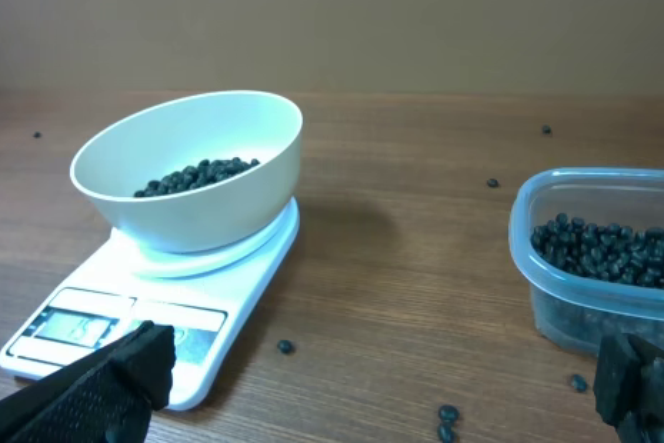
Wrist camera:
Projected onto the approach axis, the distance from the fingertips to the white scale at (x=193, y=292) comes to 7.5 in.
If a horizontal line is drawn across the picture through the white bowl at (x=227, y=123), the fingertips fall below it.
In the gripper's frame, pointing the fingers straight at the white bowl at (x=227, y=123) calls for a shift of 5.8 in left and 2.0 in down.
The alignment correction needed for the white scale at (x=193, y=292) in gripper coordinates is 5.4 in left and 5.2 in down.
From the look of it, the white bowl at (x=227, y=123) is 16.5 in from the camera.
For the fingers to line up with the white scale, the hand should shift 5.4 in left.
